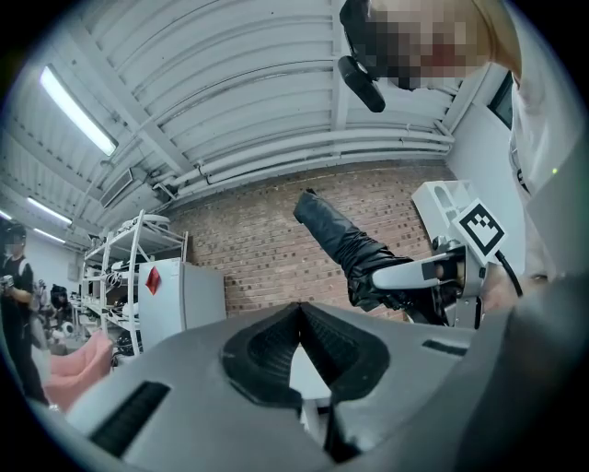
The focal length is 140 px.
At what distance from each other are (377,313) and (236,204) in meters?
1.895

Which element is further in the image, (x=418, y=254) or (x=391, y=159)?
(x=391, y=159)

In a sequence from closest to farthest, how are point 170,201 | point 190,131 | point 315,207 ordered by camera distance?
1. point 315,207
2. point 190,131
3. point 170,201

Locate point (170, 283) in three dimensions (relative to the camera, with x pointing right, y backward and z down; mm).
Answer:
(-802, -688, 302)

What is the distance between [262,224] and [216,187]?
0.905 metres

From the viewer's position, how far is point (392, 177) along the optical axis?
1518 mm

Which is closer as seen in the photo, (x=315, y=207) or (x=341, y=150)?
(x=315, y=207)

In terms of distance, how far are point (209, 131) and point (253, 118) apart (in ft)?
1.749

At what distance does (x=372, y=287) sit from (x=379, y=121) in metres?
2.213

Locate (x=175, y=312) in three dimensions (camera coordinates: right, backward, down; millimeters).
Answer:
(-740, -631, 464)

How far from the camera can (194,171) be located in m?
1.261

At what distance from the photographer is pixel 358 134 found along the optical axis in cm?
120.4

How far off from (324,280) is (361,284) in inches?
42.65

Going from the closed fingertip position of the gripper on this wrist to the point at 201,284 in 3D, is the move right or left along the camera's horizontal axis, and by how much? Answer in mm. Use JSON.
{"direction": "left", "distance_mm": 728}

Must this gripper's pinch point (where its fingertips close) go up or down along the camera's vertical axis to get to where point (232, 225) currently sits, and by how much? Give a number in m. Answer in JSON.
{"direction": "up", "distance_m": 0.176}

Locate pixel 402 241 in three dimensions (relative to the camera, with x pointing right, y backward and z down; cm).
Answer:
(110.2, -124.8, 6.0)

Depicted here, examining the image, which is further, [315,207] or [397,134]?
[397,134]

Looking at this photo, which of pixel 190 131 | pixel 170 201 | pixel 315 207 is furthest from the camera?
pixel 170 201

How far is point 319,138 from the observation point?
121.9 centimetres

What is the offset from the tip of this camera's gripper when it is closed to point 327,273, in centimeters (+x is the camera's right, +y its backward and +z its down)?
(27.1, -112.2, 28.5)

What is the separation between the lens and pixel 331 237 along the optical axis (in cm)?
23.5

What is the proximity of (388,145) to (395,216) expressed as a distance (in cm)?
89.8

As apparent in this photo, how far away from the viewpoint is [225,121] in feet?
3.828

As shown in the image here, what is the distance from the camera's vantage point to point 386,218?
1.348 meters

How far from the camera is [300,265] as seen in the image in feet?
4.191

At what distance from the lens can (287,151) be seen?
141.1cm

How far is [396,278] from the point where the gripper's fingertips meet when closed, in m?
0.126
